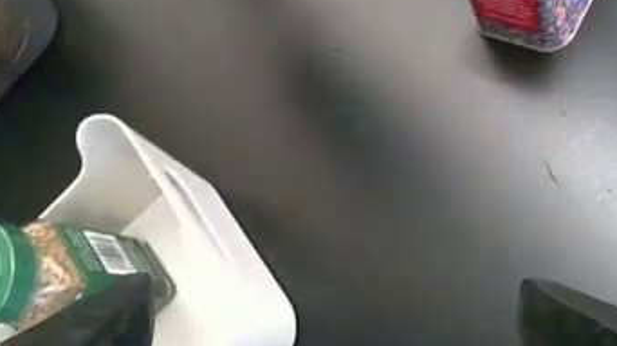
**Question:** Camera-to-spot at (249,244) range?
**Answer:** 31.5 centimeters

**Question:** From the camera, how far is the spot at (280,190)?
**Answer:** 32.1 centimeters

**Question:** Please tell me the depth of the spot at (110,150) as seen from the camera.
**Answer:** 29.1 centimeters

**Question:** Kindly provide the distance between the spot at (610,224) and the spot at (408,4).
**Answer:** 15.1 centimeters

